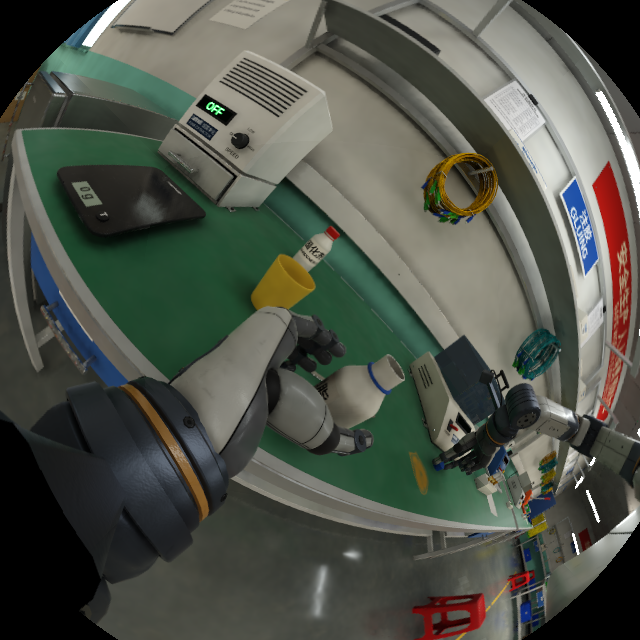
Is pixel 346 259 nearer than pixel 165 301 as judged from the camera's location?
No

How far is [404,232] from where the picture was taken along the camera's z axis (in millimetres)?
704

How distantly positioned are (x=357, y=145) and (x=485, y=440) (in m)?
0.859

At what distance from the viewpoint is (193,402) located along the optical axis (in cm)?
6.5

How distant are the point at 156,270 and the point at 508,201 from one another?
3.236ft

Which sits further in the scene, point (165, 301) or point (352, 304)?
point (352, 304)

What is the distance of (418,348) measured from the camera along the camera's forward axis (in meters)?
0.894

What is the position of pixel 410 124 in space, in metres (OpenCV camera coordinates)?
(0.304, -0.657, 0.523)

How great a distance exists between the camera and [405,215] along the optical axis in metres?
0.677

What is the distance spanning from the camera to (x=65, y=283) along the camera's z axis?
0.105 meters

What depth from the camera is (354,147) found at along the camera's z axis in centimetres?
59.4

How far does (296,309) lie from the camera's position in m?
0.384

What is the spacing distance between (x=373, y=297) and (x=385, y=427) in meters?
0.552

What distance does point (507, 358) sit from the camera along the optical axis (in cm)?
86.4

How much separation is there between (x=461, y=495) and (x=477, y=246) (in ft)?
2.670

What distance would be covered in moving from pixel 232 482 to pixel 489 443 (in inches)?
37.17

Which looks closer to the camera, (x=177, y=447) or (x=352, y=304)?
(x=177, y=447)

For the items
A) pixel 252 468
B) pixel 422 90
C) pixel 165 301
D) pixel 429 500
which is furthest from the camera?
pixel 422 90

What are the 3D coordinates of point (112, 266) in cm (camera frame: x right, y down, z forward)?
(-20.0, -5.2, 15.1)

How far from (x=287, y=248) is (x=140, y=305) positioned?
17.36 inches

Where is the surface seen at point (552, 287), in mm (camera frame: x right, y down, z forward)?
(945, -132, 573)

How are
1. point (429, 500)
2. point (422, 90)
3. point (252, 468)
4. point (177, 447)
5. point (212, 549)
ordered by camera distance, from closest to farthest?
point (177, 447) < point (252, 468) < point (429, 500) < point (422, 90) < point (212, 549)

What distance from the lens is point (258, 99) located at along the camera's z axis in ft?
0.964
